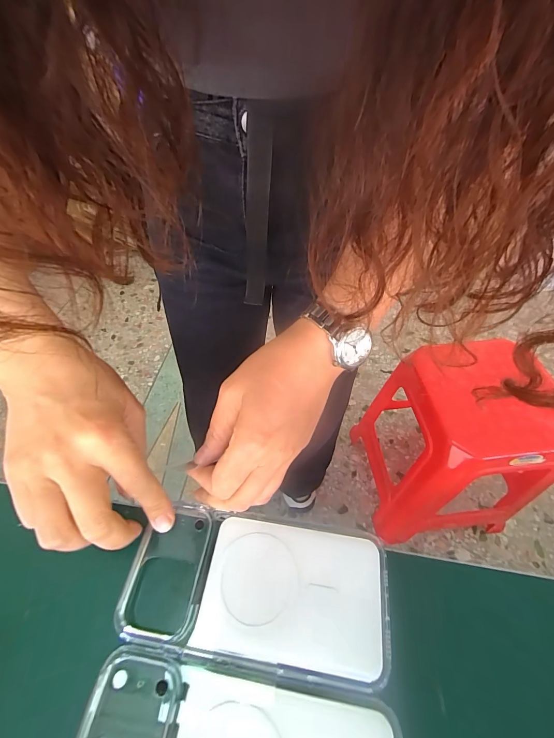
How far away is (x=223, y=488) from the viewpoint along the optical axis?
20.7 cm

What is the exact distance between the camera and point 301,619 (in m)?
0.19

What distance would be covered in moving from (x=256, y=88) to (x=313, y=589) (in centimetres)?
30.9

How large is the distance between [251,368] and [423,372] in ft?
1.85

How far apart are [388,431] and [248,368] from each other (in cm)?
100.2

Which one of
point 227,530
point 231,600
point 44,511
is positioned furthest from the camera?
point 227,530

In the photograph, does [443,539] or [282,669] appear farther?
[443,539]

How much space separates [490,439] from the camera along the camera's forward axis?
583mm

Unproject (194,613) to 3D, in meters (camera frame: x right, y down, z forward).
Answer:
(-0.050, 0.150, 0.196)

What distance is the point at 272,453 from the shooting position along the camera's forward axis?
7.95 inches

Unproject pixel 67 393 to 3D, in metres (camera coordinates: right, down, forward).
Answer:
(-0.128, 0.015, 0.196)

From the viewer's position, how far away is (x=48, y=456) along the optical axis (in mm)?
180

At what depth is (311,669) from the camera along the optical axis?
0.590ft

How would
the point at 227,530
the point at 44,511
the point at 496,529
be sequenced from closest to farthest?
the point at 44,511
the point at 227,530
the point at 496,529

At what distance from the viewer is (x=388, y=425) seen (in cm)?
112.6

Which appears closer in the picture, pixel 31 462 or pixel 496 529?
pixel 31 462

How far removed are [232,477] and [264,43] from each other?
250 millimetres

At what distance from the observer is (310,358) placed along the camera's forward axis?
211 millimetres

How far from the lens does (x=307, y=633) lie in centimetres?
18.7

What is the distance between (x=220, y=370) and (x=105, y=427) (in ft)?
0.72

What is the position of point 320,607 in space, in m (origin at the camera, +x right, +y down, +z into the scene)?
(0.027, 0.145, 0.195)

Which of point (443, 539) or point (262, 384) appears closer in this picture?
point (262, 384)

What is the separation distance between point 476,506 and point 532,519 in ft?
0.52
